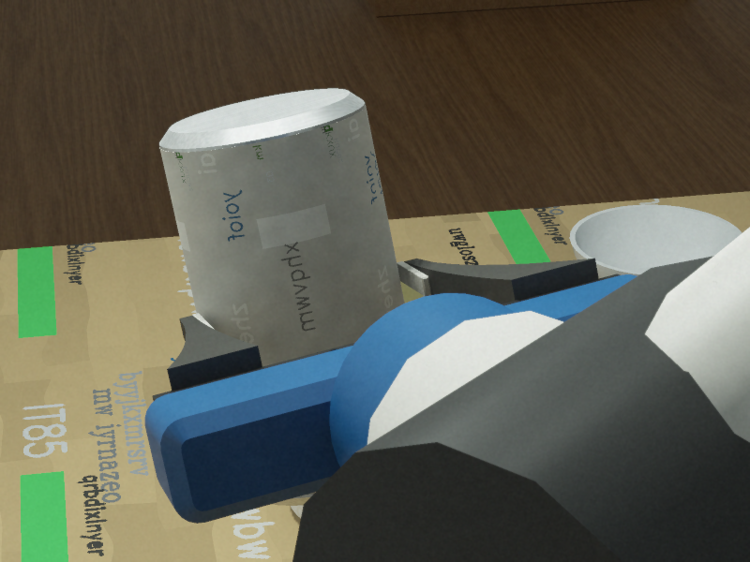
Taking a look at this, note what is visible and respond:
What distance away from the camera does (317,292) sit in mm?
608

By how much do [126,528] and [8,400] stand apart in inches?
5.74

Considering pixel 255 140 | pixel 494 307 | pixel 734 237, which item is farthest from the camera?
pixel 734 237

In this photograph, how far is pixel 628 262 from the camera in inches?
45.78

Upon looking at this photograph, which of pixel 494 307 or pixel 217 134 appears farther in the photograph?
pixel 217 134

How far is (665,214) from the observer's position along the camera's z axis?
3.835 ft

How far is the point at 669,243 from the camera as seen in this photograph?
45.95 inches

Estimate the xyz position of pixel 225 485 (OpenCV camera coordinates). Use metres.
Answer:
(-0.036, 0.050, 0.481)

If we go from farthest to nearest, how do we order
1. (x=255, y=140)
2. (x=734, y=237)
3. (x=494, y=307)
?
(x=734, y=237) → (x=255, y=140) → (x=494, y=307)

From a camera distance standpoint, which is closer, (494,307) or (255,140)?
(494,307)

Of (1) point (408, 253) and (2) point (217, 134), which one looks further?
(1) point (408, 253)

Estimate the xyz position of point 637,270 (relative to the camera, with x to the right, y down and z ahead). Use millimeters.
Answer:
(153, -6, 1160)

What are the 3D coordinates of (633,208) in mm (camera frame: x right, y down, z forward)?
(152, -43, 1169)

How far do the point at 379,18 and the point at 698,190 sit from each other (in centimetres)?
93.7

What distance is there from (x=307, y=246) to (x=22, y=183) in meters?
2.363

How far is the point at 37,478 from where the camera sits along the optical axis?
96.4cm

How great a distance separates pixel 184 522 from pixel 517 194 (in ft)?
6.427

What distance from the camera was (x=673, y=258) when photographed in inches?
45.81

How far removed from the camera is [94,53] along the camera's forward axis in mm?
3435

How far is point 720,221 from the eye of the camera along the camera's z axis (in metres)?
1.149

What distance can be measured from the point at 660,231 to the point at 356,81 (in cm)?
215.3

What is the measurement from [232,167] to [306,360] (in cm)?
10.8

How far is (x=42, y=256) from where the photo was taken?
1.198 meters
